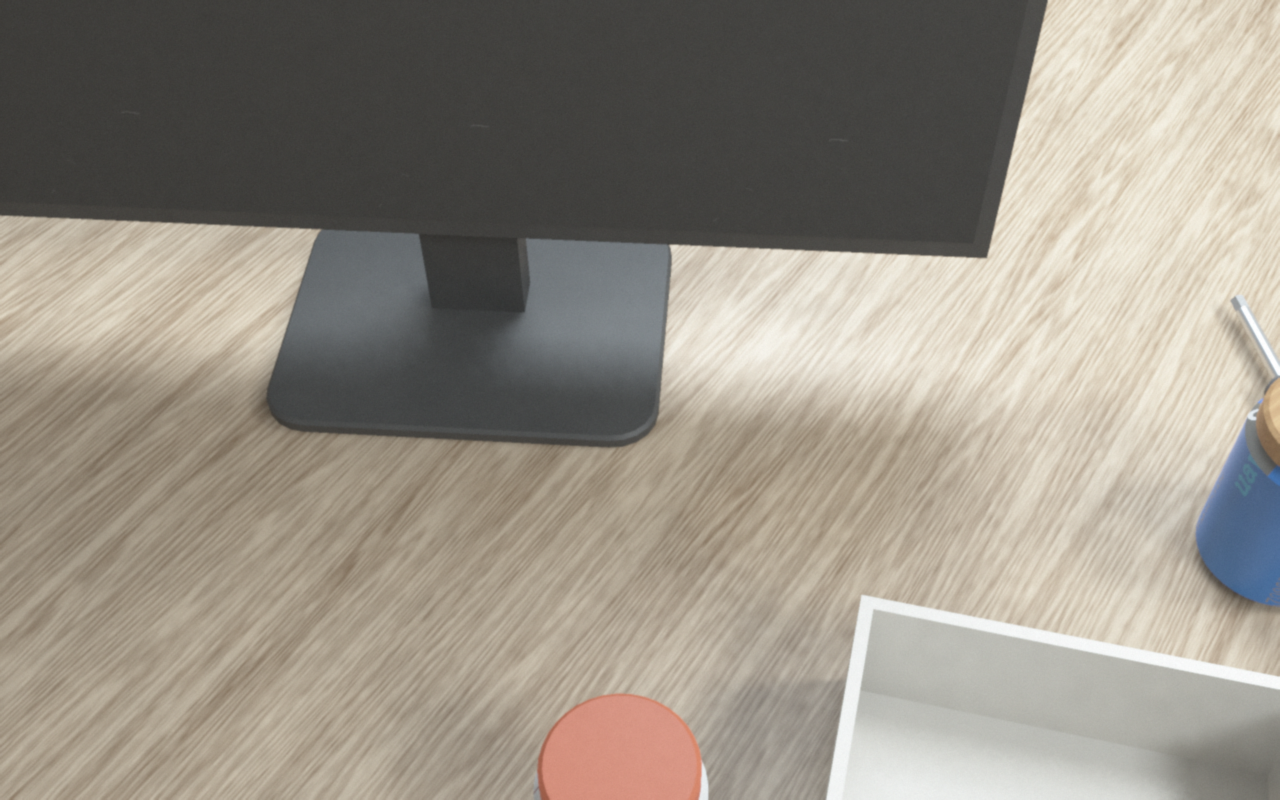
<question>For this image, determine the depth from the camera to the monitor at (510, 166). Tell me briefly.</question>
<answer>29.4in from the camera.</answer>
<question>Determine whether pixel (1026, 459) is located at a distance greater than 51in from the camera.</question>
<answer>nope</answer>
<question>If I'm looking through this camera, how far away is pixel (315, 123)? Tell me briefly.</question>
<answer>28.9in or so.</answer>
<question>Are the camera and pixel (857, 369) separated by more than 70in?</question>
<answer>nope</answer>
